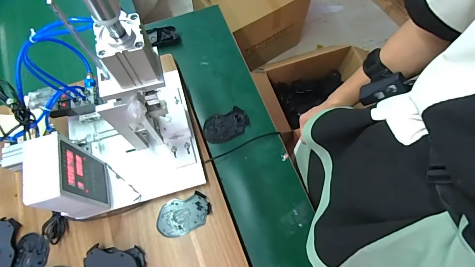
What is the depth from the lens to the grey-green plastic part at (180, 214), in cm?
61.8
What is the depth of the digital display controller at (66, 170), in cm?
53.2
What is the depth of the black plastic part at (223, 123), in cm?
72.0
